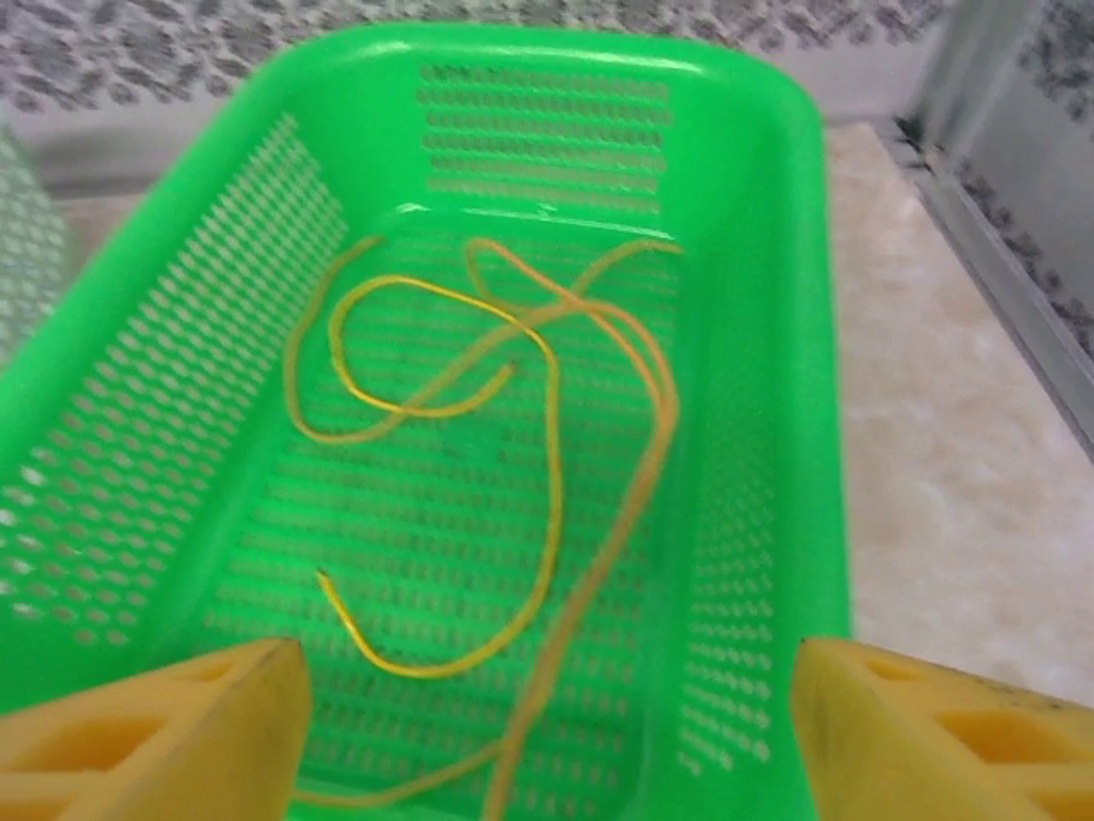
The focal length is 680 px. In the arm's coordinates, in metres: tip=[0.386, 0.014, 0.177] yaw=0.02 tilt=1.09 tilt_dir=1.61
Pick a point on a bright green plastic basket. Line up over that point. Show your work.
Bright green plastic basket: at (804, 341)
Going straight down, the gripper lands at: (572, 812)
Error right in the image ≈ 0.078 m
Error up in the image ≈ 0.118 m
Image right, in the arm's axes = (cos(yaw), sin(yaw)) = (cos(0.02), sin(0.02)) = (1.000, 0.020)
Image up, in the arm's axes = (-sin(yaw), cos(yaw)) = (-0.020, 1.000)
Move = error right × image right + error up × image up = 0.078 × (1.000, 0.020) + 0.118 × (-0.020, 1.000) = (0.076, 0.120) m
Goal = tip + move = (0.386, 0.014) + (0.076, 0.120) = (0.462, 0.134) m
Length of the move = √(0.076² + 0.120²) = 0.142 m
Already lined up (within 0.02 m)? 0.142 ≥ 0.02, so no
